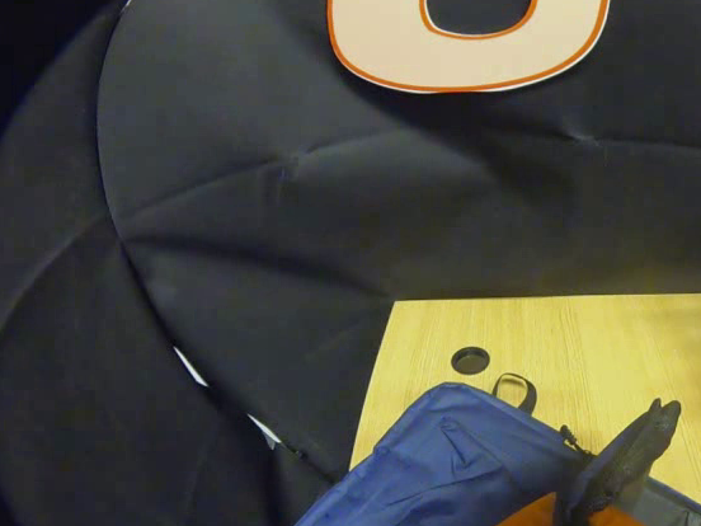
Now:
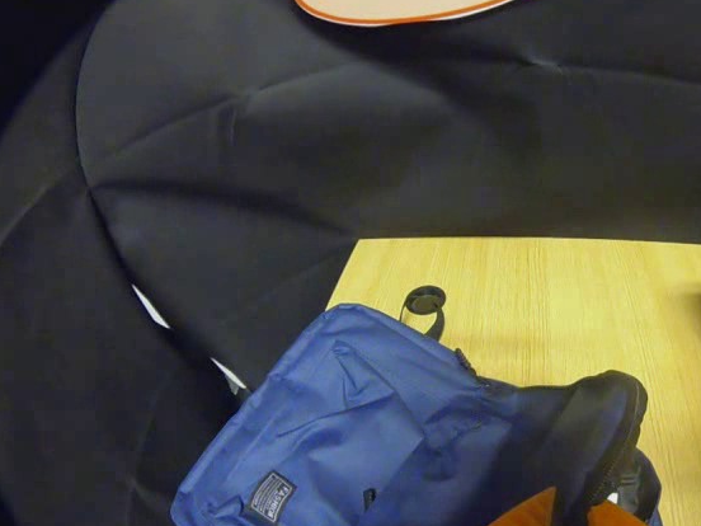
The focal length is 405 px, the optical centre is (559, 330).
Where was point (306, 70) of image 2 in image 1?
[351, 134]
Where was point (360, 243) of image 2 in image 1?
[397, 305]
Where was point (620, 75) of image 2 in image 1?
[647, 147]
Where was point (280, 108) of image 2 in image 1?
[323, 173]
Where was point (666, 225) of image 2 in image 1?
[684, 277]
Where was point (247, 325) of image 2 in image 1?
[286, 384]
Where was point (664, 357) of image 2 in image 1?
[693, 398]
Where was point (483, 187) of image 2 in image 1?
[520, 251]
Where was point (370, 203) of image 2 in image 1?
[407, 268]
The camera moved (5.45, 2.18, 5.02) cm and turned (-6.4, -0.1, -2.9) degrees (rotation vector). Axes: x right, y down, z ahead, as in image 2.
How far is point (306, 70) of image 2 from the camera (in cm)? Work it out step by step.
Match in image 1: (351, 134)
Lens distortion: too large to triangulate
Depth by eye ≈ 28.8 cm
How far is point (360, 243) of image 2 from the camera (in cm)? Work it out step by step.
Match in image 1: (397, 305)
Lens distortion: too large to triangulate
Depth by eye ≈ 58.5 cm
